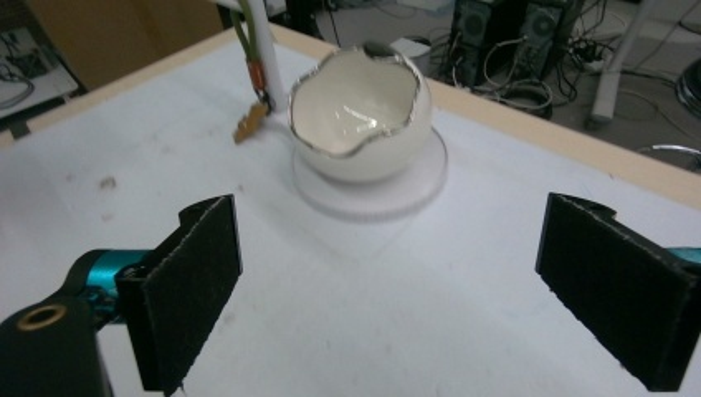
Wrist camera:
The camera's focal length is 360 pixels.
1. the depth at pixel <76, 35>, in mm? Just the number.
1511
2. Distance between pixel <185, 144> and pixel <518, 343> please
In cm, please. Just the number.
40.4
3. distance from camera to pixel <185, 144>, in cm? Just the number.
43.6
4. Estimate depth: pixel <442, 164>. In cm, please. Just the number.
36.8
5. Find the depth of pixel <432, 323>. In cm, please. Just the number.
27.0
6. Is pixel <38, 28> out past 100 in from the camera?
Nope.
